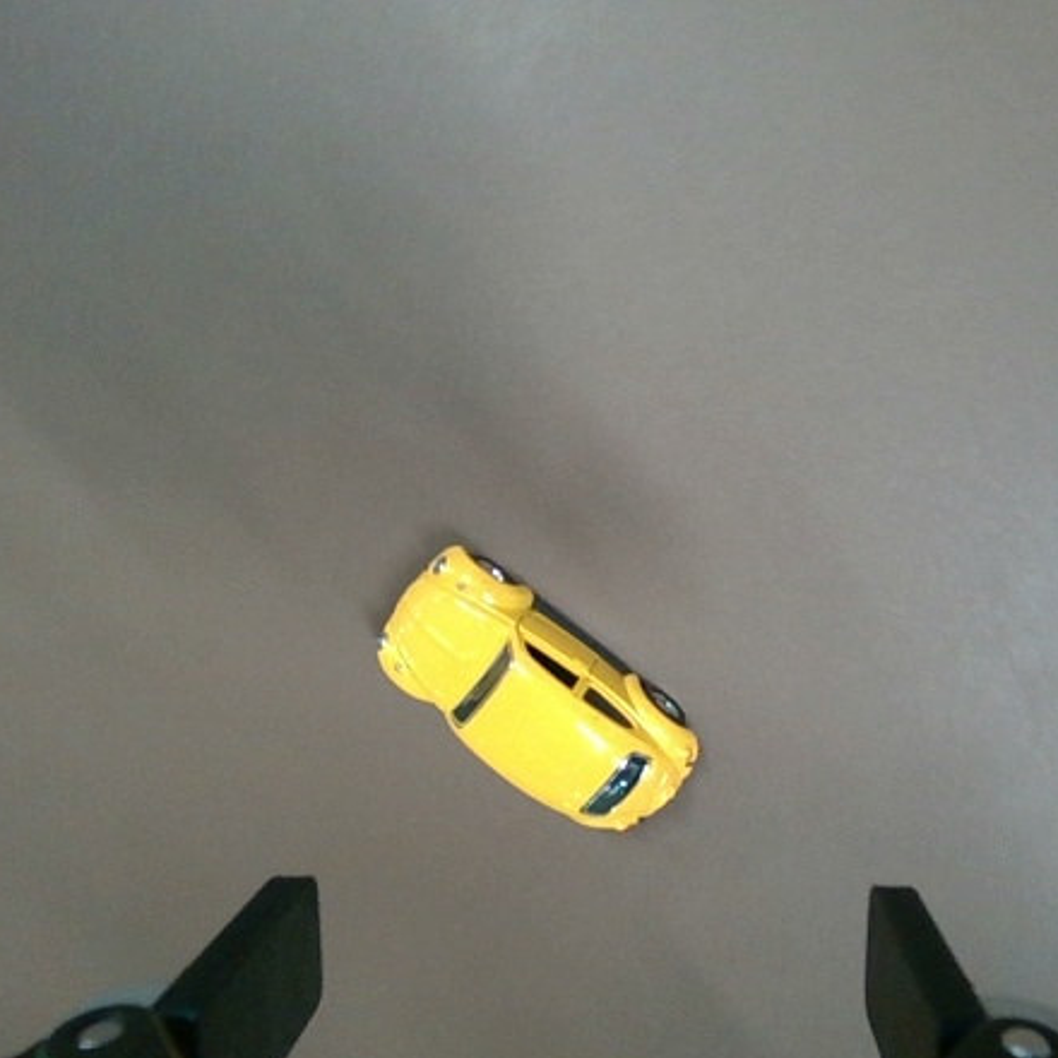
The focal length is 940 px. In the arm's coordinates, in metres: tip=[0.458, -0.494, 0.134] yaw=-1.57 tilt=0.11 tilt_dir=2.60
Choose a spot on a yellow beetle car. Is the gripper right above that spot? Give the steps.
Yellow beetle car: pixel (559, 717)
Where the gripper would land: (643, 719)
Error right in the picture ≈ -0.023 m
Error up in the picture ≈ 0.005 m
Picture right, in the arm's axes = (cos(yaw), sin(yaw)) = (cos(-1.57), sin(-1.57)) = (0.001, -1.000)
Picture up, in the arm's axes = (-sin(yaw), cos(yaw)) = (1.000, 0.001)
Move = error right * picture right + error up * picture up = -0.023 * (0.001, -1.000) + 0.005 * (1.000, 0.001) = (0.005, 0.023) m
New position = tip + move = (0.458, -0.494) + (0.005, 0.023) = (0.463, -0.471) m
Distance to move = sqrt(0.005^2 + 0.023^2) = 0.024 m
Lined up (within 0.02 m)? 0.024 >= 0.02, so no
